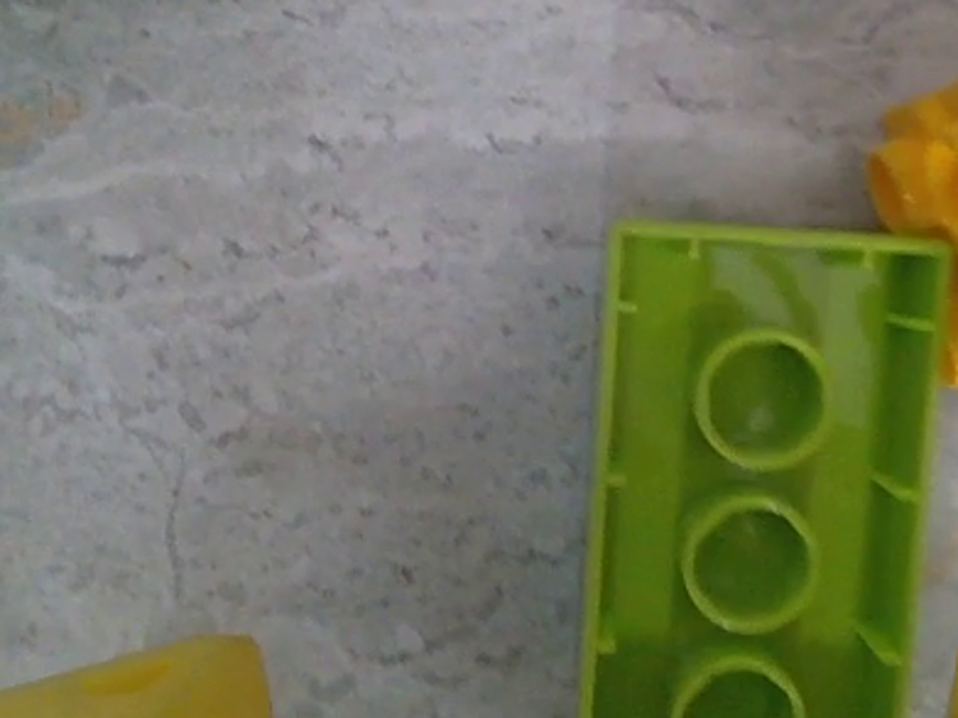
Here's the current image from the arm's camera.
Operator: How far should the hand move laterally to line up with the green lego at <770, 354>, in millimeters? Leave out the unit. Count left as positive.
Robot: -15
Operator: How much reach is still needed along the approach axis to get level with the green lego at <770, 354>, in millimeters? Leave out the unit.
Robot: 14
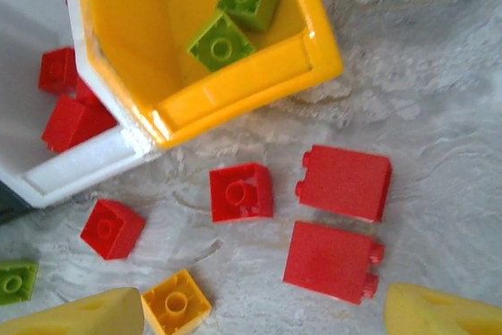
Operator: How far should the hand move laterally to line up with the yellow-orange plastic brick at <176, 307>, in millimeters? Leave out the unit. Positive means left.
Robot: 52
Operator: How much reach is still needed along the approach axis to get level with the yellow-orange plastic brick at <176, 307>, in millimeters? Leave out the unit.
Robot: 87
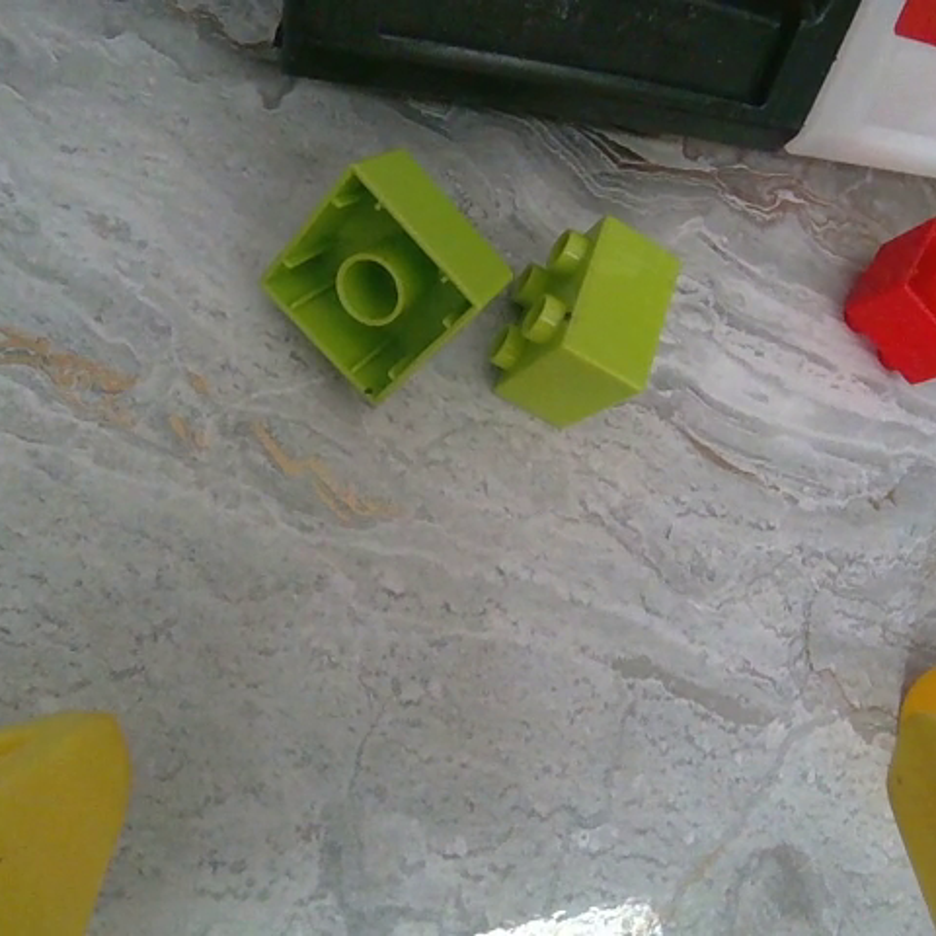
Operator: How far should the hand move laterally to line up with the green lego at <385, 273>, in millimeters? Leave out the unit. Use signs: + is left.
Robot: 23
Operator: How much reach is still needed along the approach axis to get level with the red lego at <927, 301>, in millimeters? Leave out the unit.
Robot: 138
